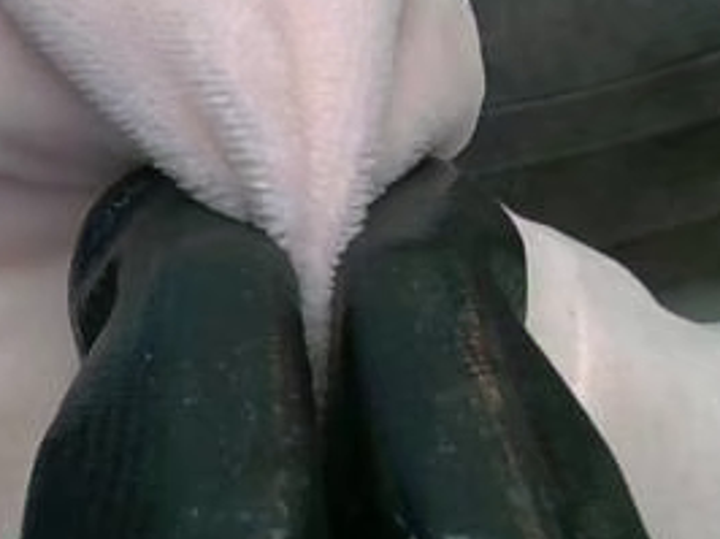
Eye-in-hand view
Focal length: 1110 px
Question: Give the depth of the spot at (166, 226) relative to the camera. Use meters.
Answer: 0.078 meters.

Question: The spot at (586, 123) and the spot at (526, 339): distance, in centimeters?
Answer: 56.8 centimeters.

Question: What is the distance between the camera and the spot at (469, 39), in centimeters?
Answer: 10.7 centimeters.

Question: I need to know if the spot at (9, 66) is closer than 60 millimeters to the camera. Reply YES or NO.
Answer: NO.

